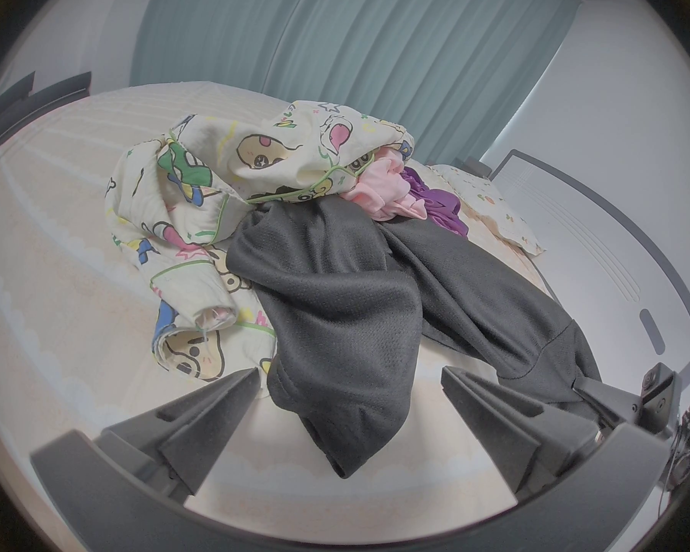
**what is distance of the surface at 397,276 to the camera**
10.8 centimetres from the camera.

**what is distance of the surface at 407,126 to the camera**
119.0 centimetres from the camera.

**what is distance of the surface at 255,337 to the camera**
10.2 centimetres from the camera.

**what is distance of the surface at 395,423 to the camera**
9.0 centimetres from the camera.

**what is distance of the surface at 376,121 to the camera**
17.9 centimetres from the camera.

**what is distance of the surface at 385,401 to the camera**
8.8 centimetres from the camera.

